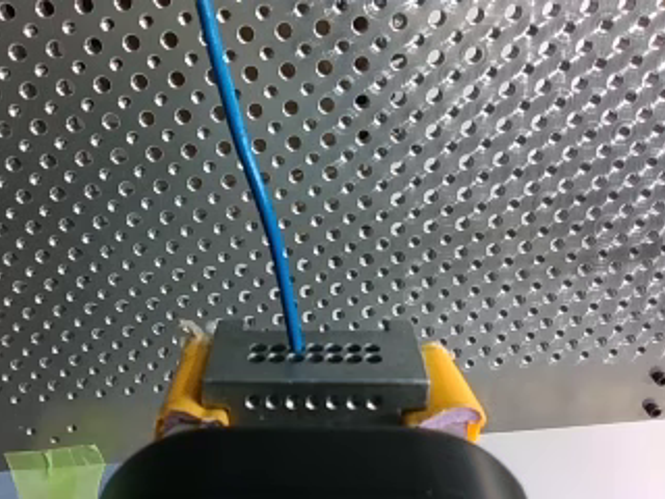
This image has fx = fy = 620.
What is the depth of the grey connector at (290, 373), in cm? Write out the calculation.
Actual size ≈ 4.1 cm
Edges: (204, 373), (427, 373)
Size in pixels = 427 - 204 = 223 px
Depth = focal length * actual size / size in pixels = 620 * 4.1 / 223 = 11.4 cm
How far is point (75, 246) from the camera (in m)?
0.39
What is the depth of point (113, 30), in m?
0.33
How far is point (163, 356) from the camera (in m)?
0.43
